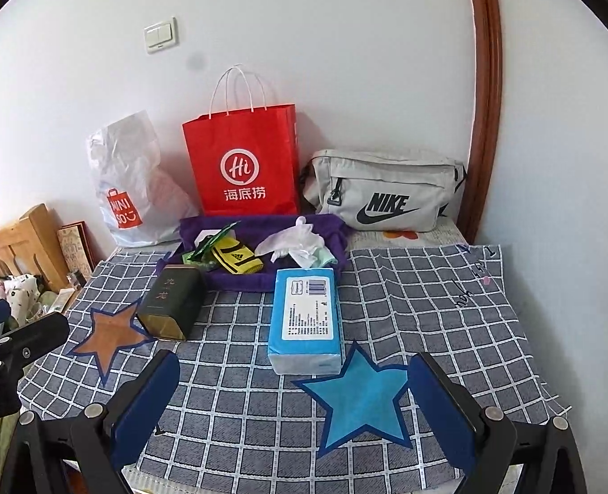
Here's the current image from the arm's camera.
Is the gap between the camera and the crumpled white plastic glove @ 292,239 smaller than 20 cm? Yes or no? no
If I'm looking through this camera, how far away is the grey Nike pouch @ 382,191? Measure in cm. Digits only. 57.3
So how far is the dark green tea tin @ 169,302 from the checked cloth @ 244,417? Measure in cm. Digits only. 20.4
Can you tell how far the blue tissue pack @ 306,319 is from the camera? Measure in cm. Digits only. 35.0
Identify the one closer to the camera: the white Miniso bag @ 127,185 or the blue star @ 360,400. blue star
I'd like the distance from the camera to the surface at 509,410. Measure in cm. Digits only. 24.5
